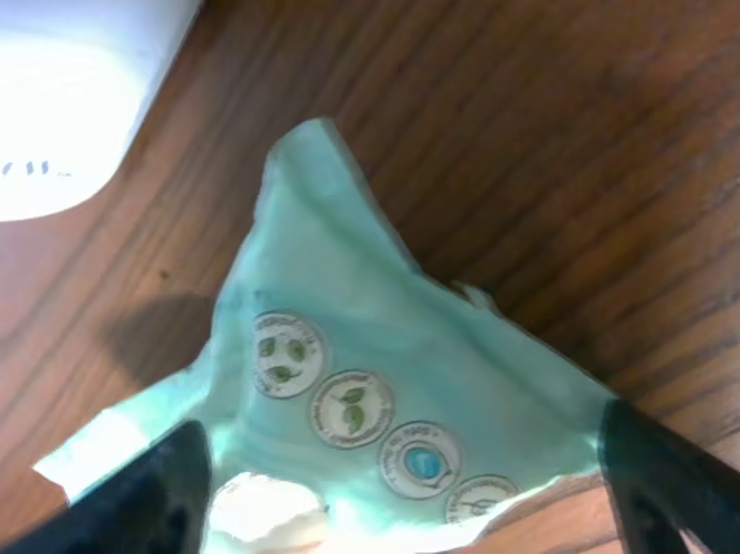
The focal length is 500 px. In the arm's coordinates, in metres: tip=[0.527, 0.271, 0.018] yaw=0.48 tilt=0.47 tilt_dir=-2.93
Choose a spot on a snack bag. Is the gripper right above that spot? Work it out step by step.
Snack bag: pixel (392, 413)
Going straight down, the gripper lands at: (392, 457)
Gap right in the picture ≈ 0.000 m
Gap up in the picture ≈ 0.010 m
Picture right, in the arm's axes = (cos(yaw), sin(yaw)) = (cos(0.48), sin(0.48)) = (0.887, 0.462)
Picture up, in the arm's axes = (-sin(yaw), cos(yaw)) = (-0.462, 0.887)
Move = gap right × picture right + gap up × picture up = 0.000 × (0.887, 0.462) + 0.010 × (-0.462, 0.887) = (-0.005, 0.009) m
Goal = tip + move = (0.527, 0.271) + (-0.005, 0.009) = (0.522, 0.280) m
Length of the move = √((-0.005)² + 0.009²) = 0.010 m
Lined up (within 0.02 m)? 0.010 < 0.02, so yes
